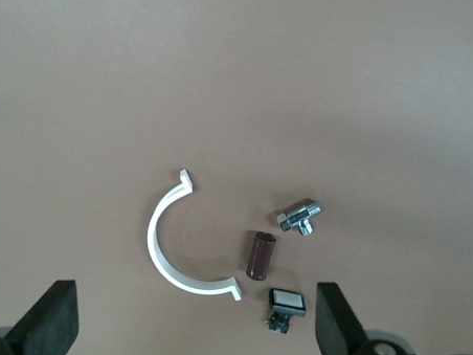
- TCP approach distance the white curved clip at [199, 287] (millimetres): 395
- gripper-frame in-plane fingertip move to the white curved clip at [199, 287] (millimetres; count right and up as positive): -22, -165
